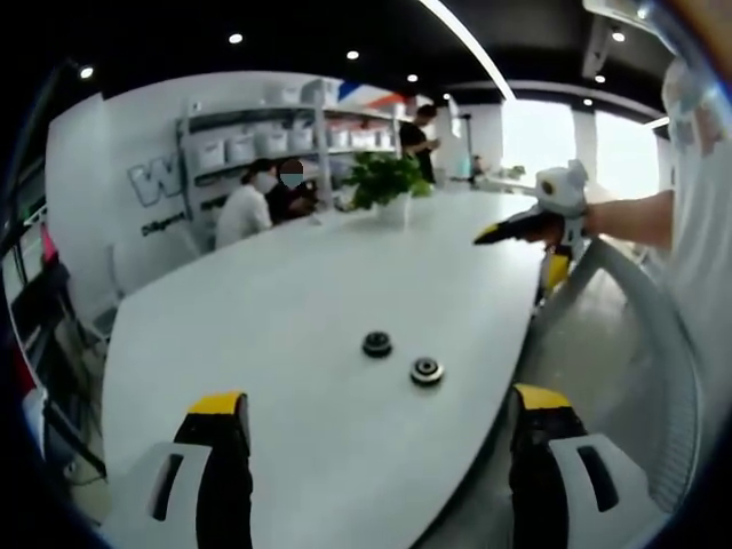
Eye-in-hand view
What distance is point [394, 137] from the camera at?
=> It's roughly 335.7 cm from the lens.
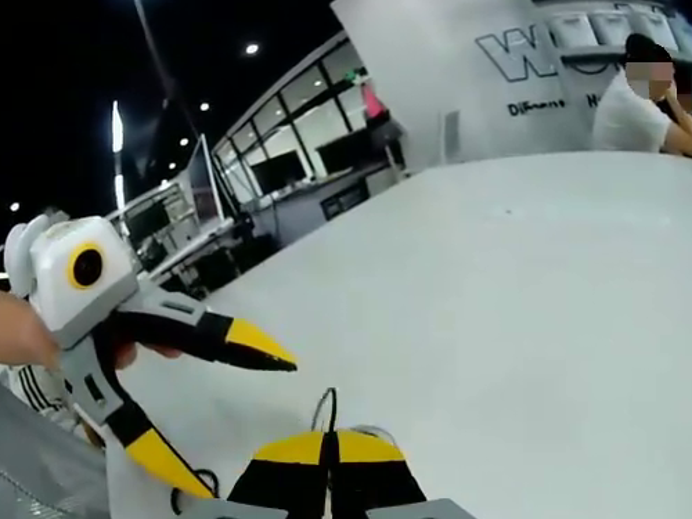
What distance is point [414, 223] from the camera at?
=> It's roughly 51.1 cm from the lens.
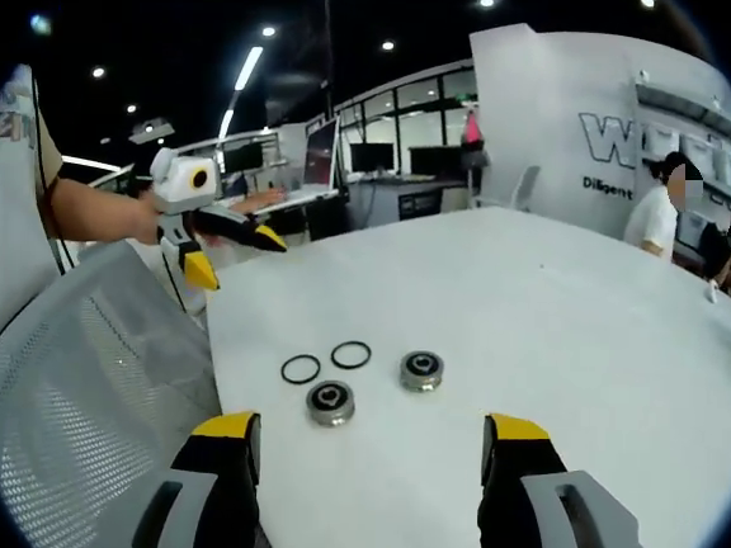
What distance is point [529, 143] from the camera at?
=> It's roughly 189.0 cm from the lens.
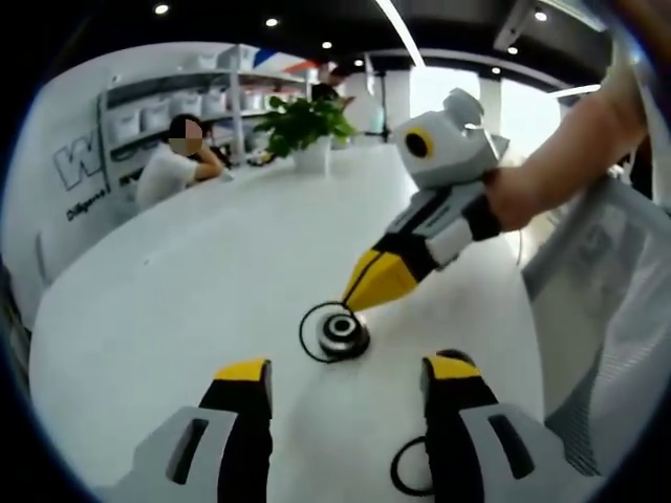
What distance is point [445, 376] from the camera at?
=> It's roughly 8.0 cm from the lens.
